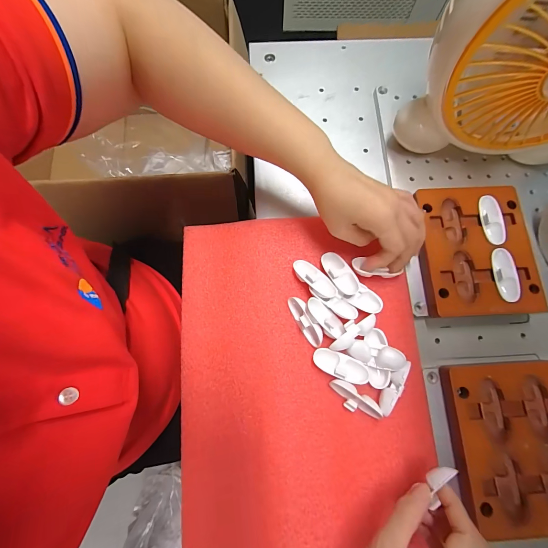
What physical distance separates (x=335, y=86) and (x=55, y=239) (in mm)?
392

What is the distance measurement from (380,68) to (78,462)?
1.785 ft

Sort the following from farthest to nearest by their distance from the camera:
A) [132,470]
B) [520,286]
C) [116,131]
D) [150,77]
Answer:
[116,131]
[132,470]
[520,286]
[150,77]

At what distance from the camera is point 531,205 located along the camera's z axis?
35.0 cm

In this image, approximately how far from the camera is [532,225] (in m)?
0.346

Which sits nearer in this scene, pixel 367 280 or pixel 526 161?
pixel 367 280

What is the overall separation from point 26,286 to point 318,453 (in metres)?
0.282

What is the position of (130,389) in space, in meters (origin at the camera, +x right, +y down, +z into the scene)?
(-0.123, 0.099, 0.239)

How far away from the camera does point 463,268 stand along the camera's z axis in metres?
0.315

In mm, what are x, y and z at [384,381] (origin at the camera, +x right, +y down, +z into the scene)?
(113, 110, 285)

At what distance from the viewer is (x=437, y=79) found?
27.6cm

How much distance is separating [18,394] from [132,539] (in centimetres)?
49.0

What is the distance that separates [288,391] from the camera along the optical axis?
0.293m

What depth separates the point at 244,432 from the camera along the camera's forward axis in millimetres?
287

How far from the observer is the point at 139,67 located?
229mm

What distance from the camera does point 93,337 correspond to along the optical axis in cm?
20.1

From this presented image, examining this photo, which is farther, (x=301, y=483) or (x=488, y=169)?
(x=488, y=169)

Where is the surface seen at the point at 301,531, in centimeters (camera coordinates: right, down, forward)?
(2.6, 24.4, 26.3)

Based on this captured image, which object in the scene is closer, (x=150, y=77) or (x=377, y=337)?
(x=150, y=77)

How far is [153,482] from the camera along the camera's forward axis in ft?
1.986

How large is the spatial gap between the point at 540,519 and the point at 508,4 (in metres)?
0.431

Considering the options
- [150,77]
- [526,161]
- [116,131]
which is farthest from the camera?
[116,131]

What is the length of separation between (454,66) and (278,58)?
10.07 inches
